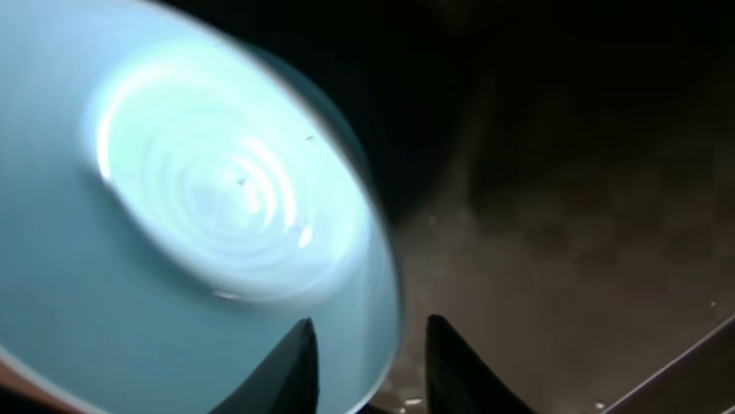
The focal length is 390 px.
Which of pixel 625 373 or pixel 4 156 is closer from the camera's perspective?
pixel 4 156

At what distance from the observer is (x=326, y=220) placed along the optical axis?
0.391 feet

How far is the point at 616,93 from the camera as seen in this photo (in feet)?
0.326

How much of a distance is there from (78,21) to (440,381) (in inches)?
4.88

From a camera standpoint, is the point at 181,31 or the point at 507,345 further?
the point at 507,345

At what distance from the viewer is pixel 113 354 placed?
0.118 meters

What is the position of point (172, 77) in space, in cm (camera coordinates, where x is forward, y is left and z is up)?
(10.6, 5.4, 3.6)

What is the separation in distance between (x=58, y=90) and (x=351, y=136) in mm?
84

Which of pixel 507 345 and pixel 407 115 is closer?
pixel 407 115

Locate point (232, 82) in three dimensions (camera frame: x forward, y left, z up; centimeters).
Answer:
(10.4, 3.6, 3.4)

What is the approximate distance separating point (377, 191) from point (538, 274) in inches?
2.33

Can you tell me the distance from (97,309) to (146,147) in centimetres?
5.4

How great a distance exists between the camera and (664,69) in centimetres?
9.5

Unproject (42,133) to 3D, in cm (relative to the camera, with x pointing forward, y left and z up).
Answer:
(11.1, 9.5, 2.1)

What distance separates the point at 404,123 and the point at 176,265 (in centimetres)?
9.2

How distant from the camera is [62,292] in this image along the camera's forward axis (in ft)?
0.379

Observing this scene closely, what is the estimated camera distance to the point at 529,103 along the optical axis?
0.339ft

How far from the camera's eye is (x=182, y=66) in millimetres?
104

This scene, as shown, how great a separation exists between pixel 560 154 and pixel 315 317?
90 mm

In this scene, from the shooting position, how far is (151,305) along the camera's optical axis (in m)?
0.129

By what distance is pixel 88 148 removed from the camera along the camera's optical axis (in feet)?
0.386
